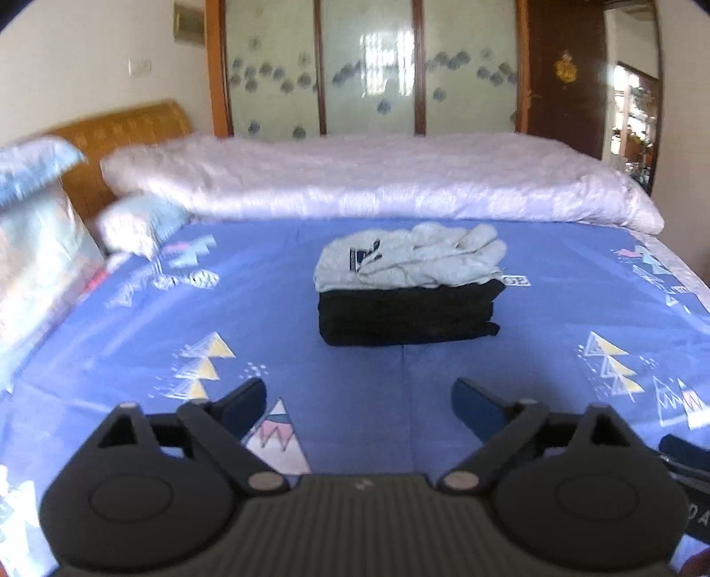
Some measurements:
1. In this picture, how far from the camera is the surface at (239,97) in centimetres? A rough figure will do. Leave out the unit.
185
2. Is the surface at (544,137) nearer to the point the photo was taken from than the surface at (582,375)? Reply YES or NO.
NO
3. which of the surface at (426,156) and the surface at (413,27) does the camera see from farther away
surface at (413,27)
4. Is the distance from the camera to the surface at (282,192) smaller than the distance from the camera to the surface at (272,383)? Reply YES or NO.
NO
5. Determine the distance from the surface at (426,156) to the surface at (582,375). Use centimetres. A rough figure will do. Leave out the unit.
89
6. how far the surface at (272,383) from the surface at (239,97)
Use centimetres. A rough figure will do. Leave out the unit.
225
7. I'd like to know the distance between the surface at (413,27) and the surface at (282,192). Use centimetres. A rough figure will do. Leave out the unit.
173
